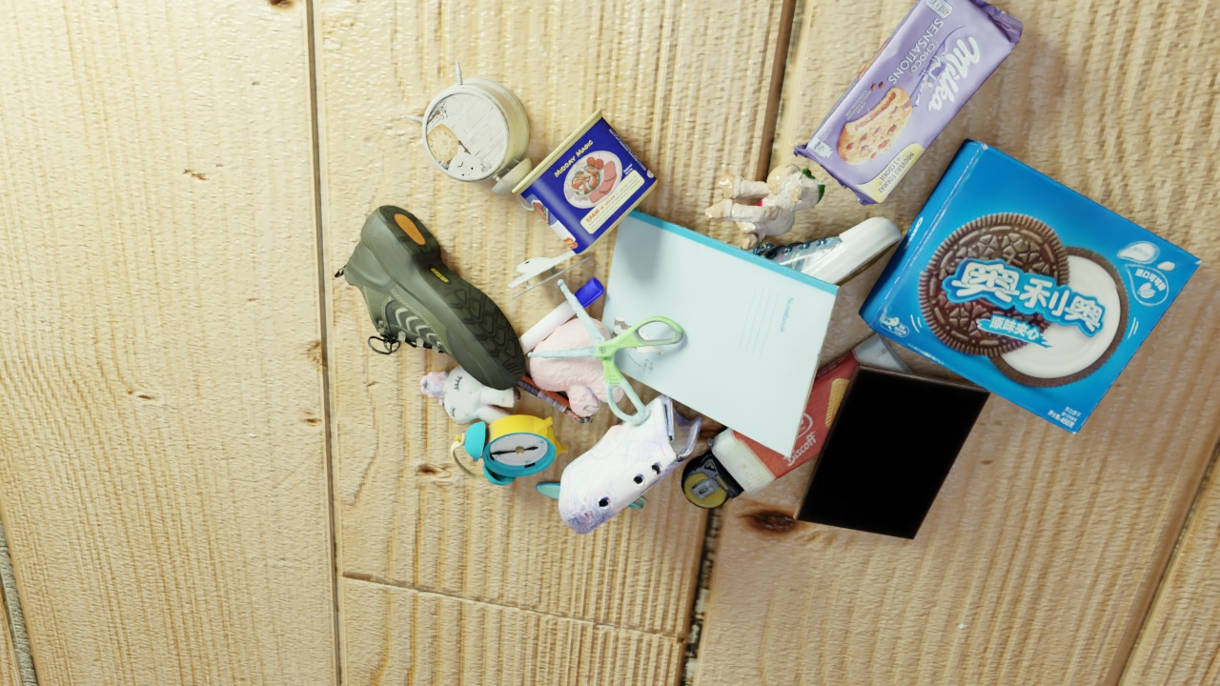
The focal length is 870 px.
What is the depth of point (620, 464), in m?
0.921
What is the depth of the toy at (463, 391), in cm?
101.2
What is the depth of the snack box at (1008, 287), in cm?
83.1
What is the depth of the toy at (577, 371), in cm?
96.0
